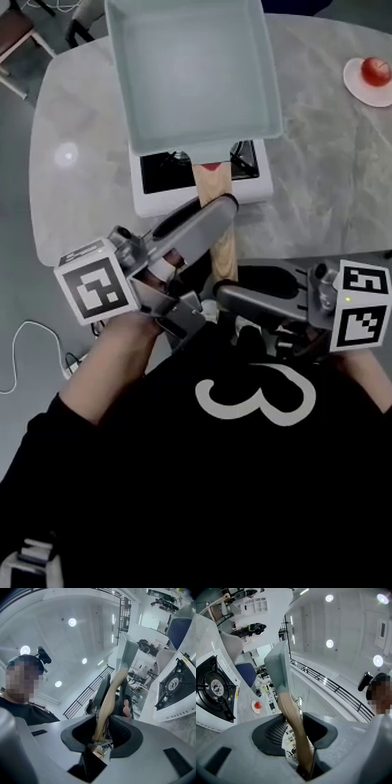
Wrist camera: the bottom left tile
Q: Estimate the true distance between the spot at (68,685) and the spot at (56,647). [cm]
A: Approximately 332 cm.
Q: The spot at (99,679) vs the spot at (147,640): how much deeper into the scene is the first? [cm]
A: The spot at (99,679) is 324 cm farther back.
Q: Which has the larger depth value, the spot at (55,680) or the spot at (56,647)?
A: The spot at (55,680) is more distant.
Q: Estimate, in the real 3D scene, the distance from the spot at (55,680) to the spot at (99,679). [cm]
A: roughly 378 cm
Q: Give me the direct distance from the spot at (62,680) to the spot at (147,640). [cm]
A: Looks like 680 cm.
